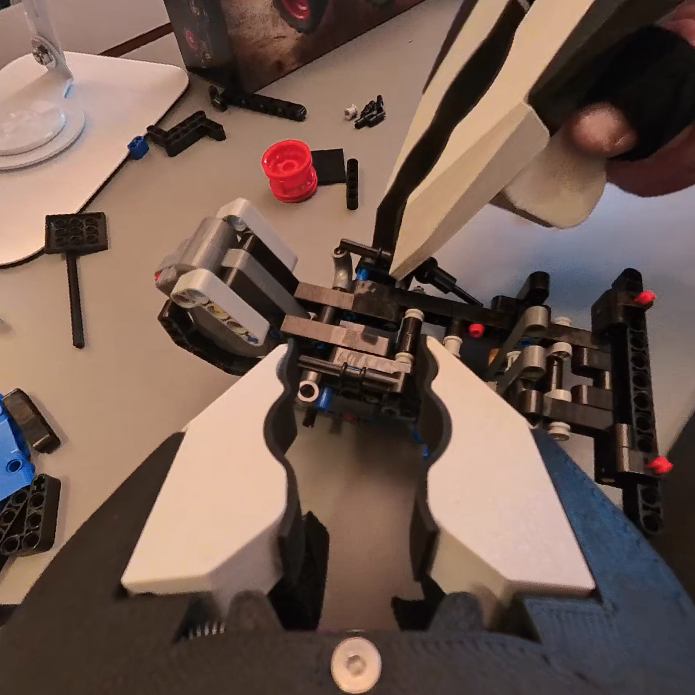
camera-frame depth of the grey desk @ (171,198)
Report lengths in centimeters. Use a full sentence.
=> The estimated depth of the grey desk @ (171,198) from the camera is 28.0 cm.
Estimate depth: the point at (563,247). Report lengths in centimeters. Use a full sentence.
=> The point at (563,247) appears at a camera distance of 23.5 cm.
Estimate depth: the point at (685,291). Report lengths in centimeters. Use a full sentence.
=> The distance between the lens and the point at (685,291) is 21.2 cm.
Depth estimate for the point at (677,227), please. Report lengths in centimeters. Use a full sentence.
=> From the viewpoint of this photo, the point at (677,227) is 23.8 cm away.
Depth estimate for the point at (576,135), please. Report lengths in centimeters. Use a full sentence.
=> In camera coordinates, the point at (576,135) has a depth of 13.0 cm.
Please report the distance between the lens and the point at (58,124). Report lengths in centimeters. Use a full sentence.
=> The point at (58,124) appears at a camera distance of 31.2 cm.
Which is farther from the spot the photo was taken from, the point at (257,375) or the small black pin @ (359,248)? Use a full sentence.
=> Depth comparison of the point at (257,375) and the small black pin @ (359,248): the farther is the small black pin @ (359,248).
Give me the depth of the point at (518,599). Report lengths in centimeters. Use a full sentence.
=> From where the picture was taken, the point at (518,599) is about 5.6 cm away.
